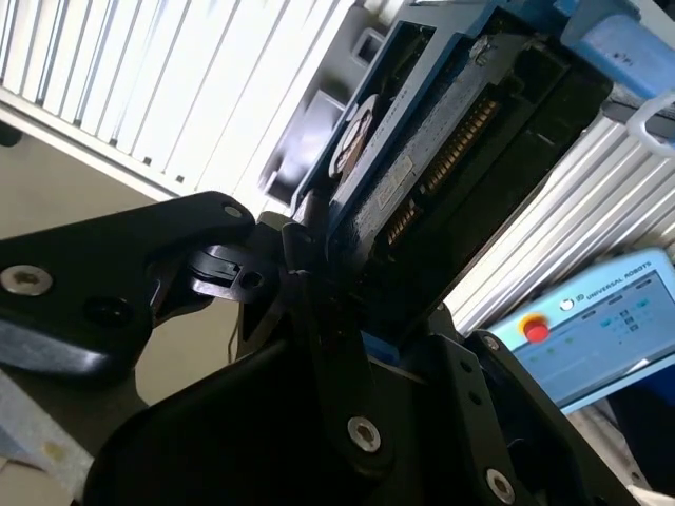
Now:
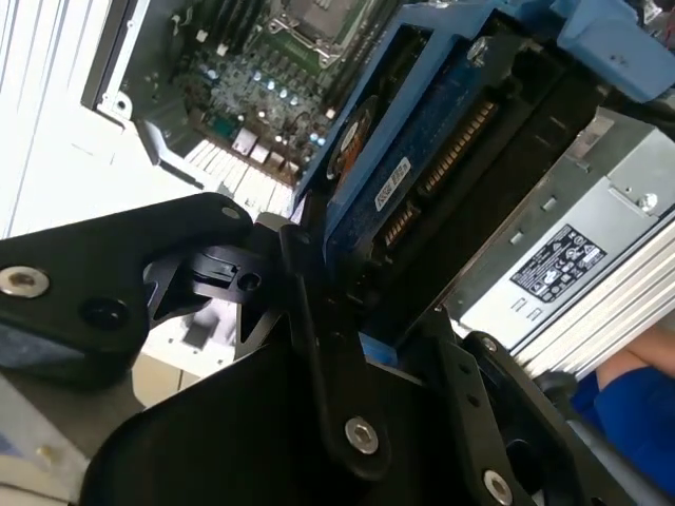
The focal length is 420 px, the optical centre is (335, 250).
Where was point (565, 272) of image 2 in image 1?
out of view
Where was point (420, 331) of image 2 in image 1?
on the gripper
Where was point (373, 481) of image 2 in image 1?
on the gripper
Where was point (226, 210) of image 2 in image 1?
on the gripper
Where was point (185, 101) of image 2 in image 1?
out of view
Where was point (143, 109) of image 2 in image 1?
out of view
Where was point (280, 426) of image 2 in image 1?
on the gripper
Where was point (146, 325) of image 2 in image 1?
on the gripper
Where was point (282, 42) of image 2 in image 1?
out of view
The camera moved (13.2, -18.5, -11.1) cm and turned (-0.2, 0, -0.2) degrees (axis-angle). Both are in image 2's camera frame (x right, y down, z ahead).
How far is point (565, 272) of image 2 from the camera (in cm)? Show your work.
Same point in image 1: out of view, so can't triangulate
Depth by eye ≈ 35.0 cm
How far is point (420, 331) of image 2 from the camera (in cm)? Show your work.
Same point in image 1: it moves with the camera, so can't triangulate
Depth by eye ≈ 11.5 cm
